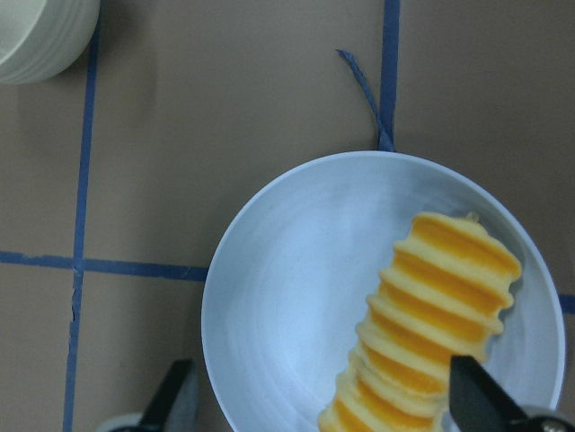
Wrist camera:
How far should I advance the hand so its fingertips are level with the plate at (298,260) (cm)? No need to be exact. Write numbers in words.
twelve centimetres

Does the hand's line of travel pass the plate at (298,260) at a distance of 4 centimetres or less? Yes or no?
yes

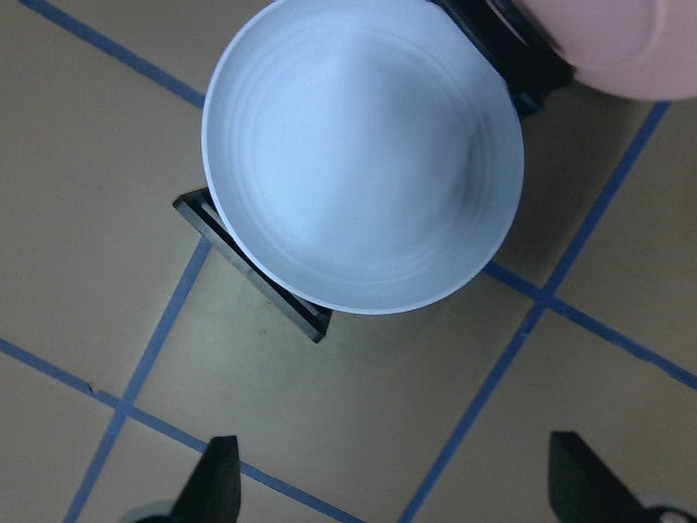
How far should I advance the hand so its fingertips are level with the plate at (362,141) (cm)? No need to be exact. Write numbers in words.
nineteen centimetres

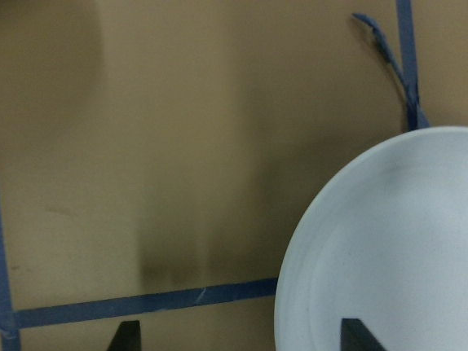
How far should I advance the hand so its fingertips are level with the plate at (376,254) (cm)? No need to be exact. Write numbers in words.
six centimetres

